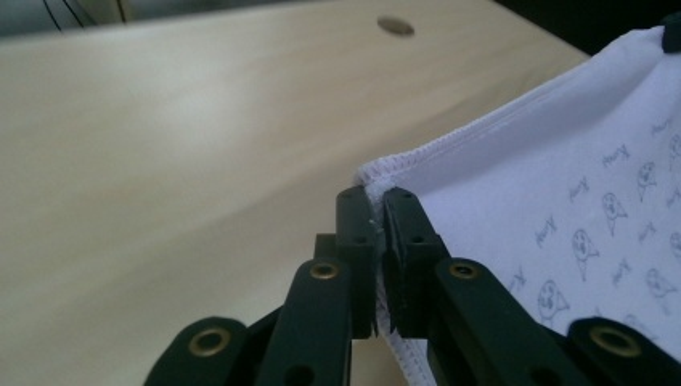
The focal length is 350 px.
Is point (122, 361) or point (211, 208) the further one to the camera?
point (211, 208)

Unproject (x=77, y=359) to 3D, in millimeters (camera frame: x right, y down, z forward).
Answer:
(-118, 75, 156)

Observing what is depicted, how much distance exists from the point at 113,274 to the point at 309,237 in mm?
107

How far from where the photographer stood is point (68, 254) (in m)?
0.184

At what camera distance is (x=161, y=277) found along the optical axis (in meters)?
0.185

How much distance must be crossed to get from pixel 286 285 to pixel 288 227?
0.039 m

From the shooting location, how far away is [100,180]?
0.215 metres

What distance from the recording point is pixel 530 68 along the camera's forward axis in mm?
438

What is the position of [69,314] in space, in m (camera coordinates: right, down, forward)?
(-0.130, 0.058, 0.166)

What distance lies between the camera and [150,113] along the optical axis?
0.259 metres

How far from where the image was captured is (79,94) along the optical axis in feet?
0.844

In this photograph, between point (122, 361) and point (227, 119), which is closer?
point (122, 361)

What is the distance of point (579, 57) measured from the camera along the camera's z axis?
0.495 m

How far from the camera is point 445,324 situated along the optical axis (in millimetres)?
67

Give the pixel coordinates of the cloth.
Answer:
(562, 161)

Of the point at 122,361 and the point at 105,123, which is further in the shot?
the point at 105,123

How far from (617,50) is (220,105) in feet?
0.921

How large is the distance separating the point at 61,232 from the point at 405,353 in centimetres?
19.8
